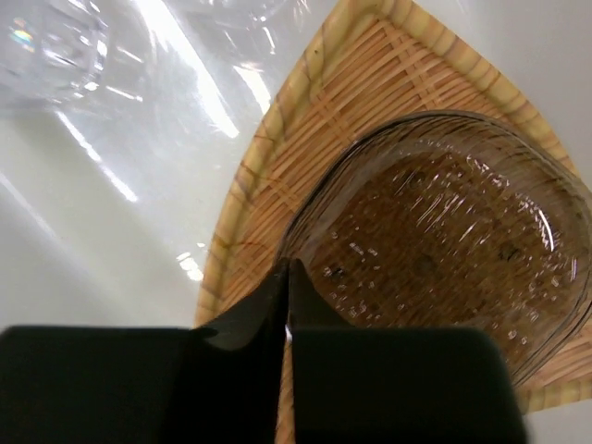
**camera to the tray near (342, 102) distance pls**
156mm

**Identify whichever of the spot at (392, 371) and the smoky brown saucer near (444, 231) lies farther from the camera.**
The smoky brown saucer near (444, 231)

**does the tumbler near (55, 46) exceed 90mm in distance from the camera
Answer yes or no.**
Yes

